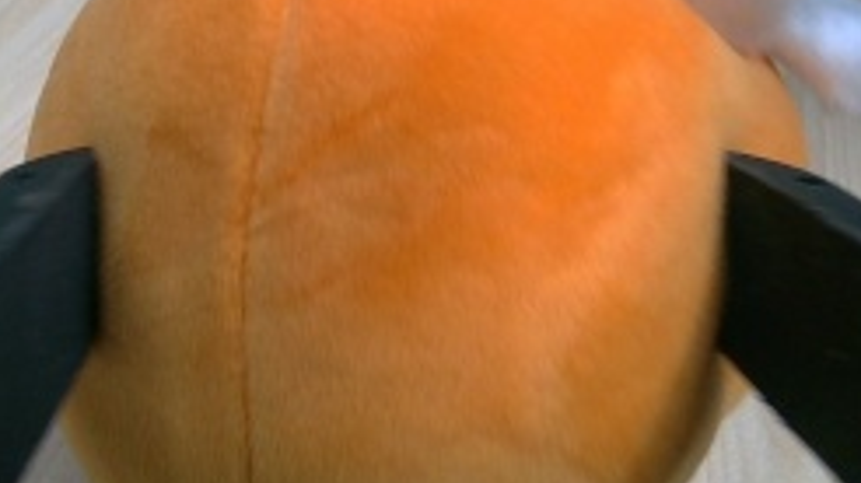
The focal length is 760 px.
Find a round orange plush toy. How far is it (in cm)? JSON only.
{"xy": [397, 194], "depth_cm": 7.3}
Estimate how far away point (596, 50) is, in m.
0.08
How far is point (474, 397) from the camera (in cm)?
7.0
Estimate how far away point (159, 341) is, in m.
0.08
